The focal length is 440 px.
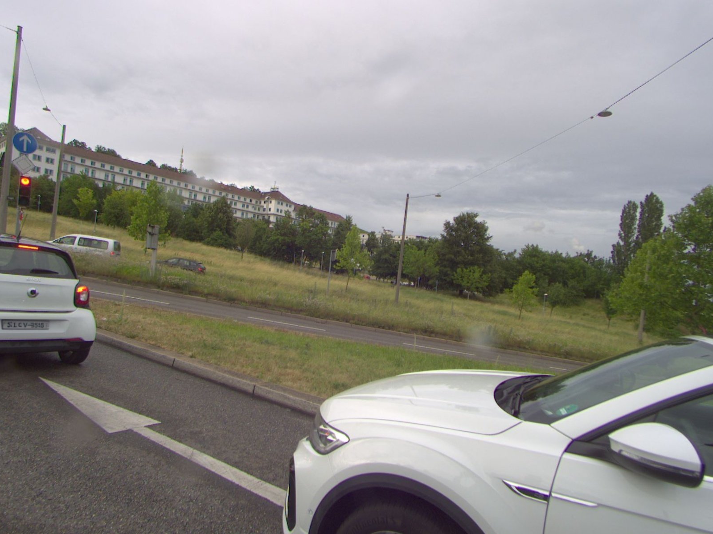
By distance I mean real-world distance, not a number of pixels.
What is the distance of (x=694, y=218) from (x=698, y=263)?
12.8ft

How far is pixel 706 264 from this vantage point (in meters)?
26.7

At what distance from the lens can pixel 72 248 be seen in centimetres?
2272

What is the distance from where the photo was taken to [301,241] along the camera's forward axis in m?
78.8

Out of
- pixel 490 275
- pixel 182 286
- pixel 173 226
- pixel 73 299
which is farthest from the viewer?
pixel 490 275

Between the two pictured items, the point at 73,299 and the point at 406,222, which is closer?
the point at 73,299

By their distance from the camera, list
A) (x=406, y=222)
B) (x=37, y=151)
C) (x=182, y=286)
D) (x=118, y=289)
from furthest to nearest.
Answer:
(x=406, y=222) → (x=182, y=286) → (x=118, y=289) → (x=37, y=151)

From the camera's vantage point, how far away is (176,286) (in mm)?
20260

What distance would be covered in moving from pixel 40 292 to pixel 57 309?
0.90 ft

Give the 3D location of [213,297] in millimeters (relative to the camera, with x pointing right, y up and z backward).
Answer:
(-6707, -1354, -20341)

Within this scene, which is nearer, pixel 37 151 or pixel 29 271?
pixel 29 271

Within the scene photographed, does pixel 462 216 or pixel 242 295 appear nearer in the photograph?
pixel 242 295

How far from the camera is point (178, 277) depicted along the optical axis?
21582 millimetres

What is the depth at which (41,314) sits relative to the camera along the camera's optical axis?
4892mm

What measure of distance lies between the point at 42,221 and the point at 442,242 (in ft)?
206

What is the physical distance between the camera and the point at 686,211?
1124 inches

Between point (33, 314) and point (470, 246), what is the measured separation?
75.3 m

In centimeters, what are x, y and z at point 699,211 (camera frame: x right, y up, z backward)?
(2151, 332, -2872)

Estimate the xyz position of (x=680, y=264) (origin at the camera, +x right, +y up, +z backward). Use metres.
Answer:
(20.69, 0.15, -29.13)

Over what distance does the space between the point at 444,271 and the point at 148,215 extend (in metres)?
48.7

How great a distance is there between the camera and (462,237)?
75626mm

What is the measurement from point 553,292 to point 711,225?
4738 cm

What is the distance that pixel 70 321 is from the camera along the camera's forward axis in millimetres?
5130
